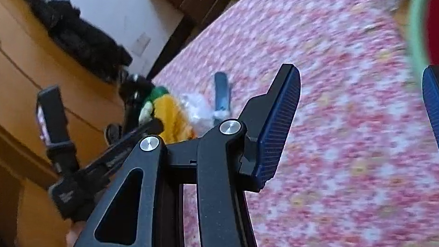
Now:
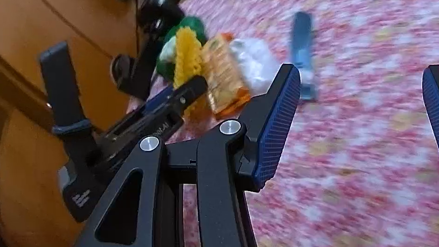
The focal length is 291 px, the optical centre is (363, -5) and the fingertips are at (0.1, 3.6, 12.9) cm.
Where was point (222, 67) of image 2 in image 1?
[183, 117]
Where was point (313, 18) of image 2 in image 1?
[230, 75]
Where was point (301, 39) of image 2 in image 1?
[223, 90]
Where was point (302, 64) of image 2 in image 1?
[222, 107]
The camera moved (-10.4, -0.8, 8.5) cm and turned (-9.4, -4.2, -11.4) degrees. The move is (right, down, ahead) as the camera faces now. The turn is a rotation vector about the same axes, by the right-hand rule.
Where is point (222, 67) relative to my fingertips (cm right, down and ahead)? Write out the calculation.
Match in image 1: (183, 117)
Lens distortion: too large to triangulate
Estimated depth ~ 24.2 cm
Right of the camera ~ -13.2 cm
Down from the camera ~ 6.7 cm
Offset = (right, down, depth) - fingertips = (-13.2, 6.7, 24.2) - (0.1, 3.6, 12.9) = (-13.3, 3.1, 11.3) cm
Would the fingertips close on that exact spot? no
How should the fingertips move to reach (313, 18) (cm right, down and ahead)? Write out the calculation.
Match in image 1: (230, 75)
Lens distortion: too large to triangulate
Estimated depth ~ 25.5 cm
Right of the camera = (x - centre x) * depth / focal length = (313 - 363) * 25.5 / 291 = -4.4 cm
Down from the camera = (y - centre y) * depth / focal length = (18 - (-5)) * 25.5 / 291 = 2.0 cm
Offset = (right, down, depth) - fingertips = (-4.4, 2.0, 25.5) - (0.1, 3.6, 12.9) = (-4.5, -1.6, 12.6) cm
Would the fingertips close on that exact spot? no
